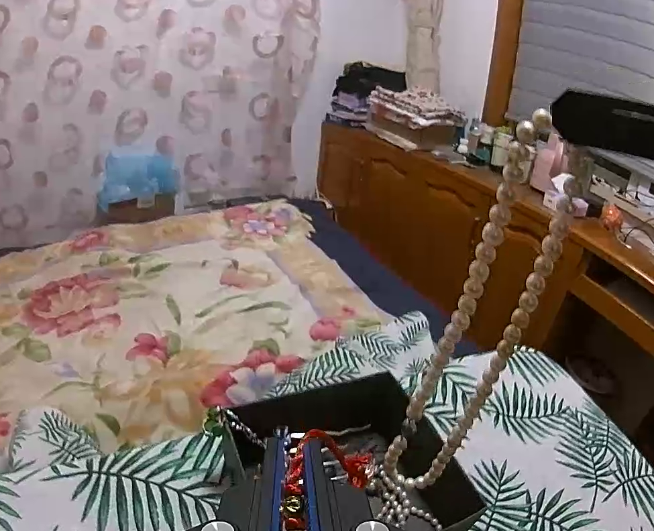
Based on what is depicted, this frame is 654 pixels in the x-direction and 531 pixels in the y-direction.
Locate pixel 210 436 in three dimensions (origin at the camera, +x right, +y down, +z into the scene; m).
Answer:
(-0.087, 0.127, 0.281)

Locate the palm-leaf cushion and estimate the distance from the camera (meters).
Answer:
[563, 463], 0.300 meters

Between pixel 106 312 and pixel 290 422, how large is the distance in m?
0.762

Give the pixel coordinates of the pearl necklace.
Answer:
(520, 324)

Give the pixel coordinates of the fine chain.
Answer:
[237,423]

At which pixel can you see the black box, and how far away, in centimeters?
(456, 482), 22.6 centimeters

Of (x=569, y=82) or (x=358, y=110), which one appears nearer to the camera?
(x=569, y=82)

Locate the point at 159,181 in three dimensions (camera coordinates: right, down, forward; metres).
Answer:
(-0.751, -0.412, 1.769)

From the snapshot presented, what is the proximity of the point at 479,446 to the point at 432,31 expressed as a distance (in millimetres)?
2067

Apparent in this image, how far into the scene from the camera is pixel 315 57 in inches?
77.58

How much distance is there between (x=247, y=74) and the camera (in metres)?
1.831

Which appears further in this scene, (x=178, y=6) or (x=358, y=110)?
(x=358, y=110)

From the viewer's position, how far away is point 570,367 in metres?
1.305

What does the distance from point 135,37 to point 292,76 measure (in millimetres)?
787

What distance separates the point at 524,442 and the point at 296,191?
206.5 cm

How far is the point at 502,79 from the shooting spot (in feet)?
5.490

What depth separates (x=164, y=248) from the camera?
1.147 m

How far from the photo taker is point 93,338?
765mm

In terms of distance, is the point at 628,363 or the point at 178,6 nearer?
the point at 628,363

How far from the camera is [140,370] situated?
0.692 metres

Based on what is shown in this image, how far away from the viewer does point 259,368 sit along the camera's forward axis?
2.382ft
